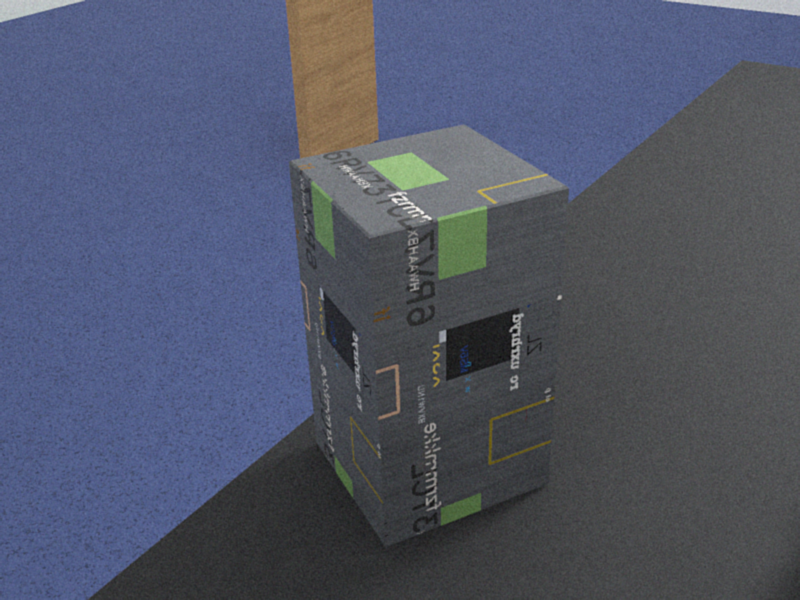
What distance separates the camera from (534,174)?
320 millimetres

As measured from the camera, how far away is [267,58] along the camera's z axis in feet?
12.735

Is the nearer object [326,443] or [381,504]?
[381,504]

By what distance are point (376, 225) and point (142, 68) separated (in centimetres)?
379.8

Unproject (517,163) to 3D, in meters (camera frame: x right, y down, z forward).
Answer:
(0.042, -0.049, 0.329)

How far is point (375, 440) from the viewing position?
0.329 m

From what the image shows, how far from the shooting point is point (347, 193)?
31.1 centimetres

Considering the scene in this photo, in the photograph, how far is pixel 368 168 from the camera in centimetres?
32.9

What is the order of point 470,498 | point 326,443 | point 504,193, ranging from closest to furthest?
1. point 504,193
2. point 470,498
3. point 326,443

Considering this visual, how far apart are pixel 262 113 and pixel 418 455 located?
3077 mm

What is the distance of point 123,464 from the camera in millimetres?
1666

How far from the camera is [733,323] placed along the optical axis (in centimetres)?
48.2

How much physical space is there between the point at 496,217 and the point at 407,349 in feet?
0.177

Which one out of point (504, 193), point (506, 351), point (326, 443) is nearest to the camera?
point (504, 193)

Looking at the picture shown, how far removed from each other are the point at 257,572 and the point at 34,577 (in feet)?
4.133

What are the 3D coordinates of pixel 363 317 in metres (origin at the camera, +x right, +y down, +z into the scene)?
(-0.012, 0.006, 0.307)

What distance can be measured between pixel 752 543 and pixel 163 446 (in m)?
1.485

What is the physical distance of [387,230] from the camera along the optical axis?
28.6 cm

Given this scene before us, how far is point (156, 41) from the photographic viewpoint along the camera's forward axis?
417.0 centimetres

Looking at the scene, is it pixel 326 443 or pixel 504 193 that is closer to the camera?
pixel 504 193

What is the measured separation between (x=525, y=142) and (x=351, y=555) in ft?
8.925

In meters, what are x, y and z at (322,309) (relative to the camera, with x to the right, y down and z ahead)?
(-0.030, 0.004, 0.347)

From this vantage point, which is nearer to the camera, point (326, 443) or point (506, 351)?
point (506, 351)
